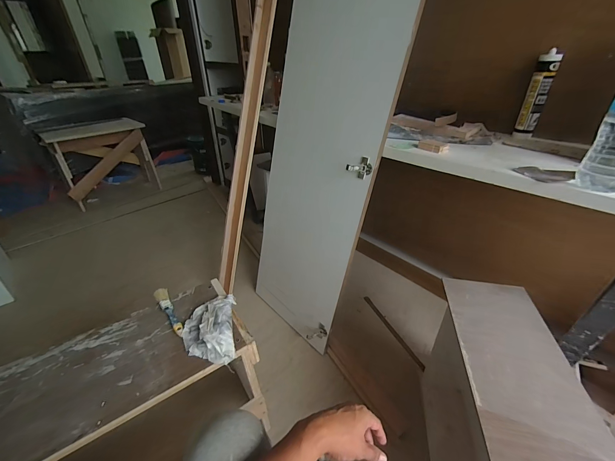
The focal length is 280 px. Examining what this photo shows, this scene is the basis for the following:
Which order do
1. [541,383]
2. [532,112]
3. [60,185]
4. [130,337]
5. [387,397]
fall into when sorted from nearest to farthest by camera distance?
[541,383] → [130,337] → [532,112] → [387,397] → [60,185]

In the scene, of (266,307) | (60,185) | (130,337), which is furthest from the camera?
(60,185)

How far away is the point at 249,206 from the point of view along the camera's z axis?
1.779m

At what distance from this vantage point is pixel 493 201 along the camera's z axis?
37.10 inches

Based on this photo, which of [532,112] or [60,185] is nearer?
[532,112]

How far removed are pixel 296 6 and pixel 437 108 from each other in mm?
613

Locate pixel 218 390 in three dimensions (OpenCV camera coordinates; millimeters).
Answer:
(-305, 546, 939)

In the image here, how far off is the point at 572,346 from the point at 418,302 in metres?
0.634

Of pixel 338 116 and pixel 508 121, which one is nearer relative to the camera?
pixel 508 121

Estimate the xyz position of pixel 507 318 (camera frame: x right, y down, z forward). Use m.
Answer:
(0.466, 0.207, 0.644)

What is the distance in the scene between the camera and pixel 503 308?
673 millimetres

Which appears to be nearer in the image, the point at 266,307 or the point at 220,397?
the point at 220,397

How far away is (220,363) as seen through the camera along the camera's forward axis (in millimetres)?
578

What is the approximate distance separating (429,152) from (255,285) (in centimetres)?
96.3

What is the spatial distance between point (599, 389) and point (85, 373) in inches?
59.20

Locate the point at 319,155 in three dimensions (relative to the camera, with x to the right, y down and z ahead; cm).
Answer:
(5.2, -31.7, 117.5)

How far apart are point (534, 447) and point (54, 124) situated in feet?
9.860

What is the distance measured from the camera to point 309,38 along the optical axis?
97.7cm

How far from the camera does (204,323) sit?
62.8 cm

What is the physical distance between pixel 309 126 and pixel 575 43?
813 mm

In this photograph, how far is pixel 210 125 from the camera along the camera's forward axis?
217.1 cm

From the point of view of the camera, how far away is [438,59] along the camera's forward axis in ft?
3.218

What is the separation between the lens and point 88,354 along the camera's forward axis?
59.2 cm
